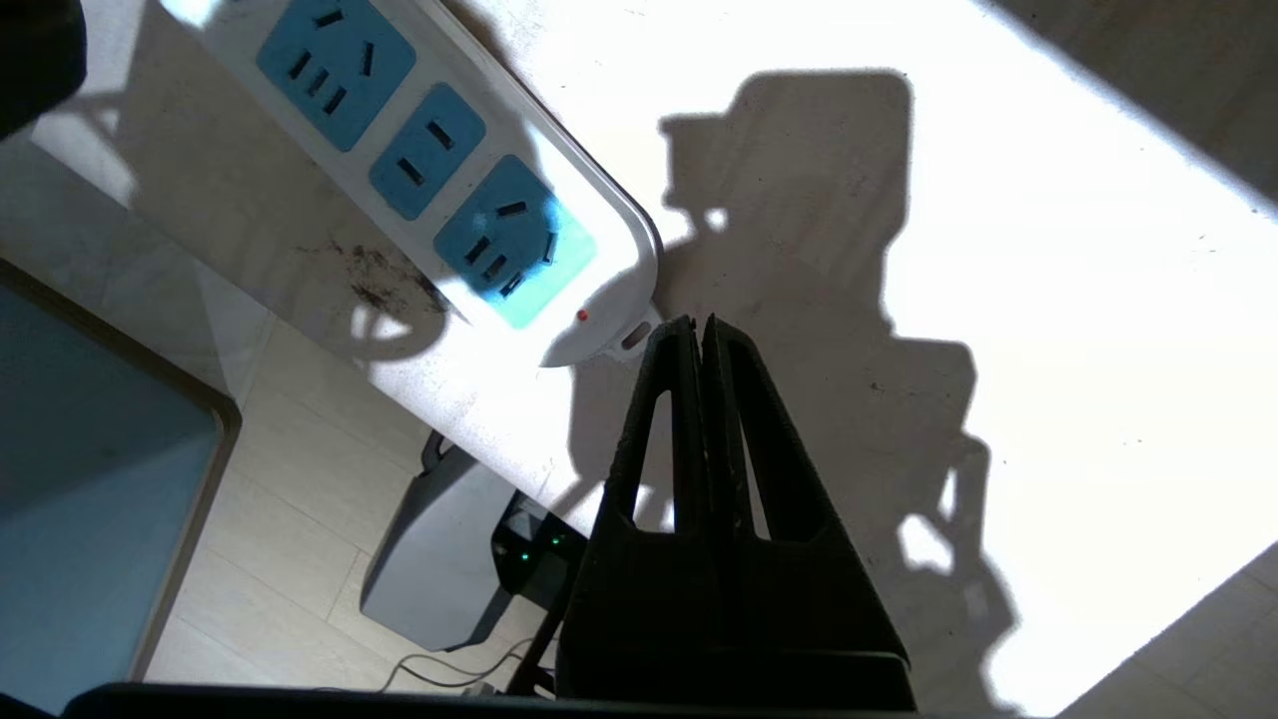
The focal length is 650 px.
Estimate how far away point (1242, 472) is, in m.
0.171
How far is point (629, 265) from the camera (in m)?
0.187
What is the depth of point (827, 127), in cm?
17.5
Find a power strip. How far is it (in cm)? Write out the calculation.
Location: (370, 73)
Edge pixels: (364, 211), (507, 73)
Apparent size = √((507 − 364)² + (211 − 73)²) = 199 px
Physical size ≈ 6.0 cm
Depth = focal length × physical size ÷ apparent size = 650 × 6.0 ÷ 199 = 19.6 cm
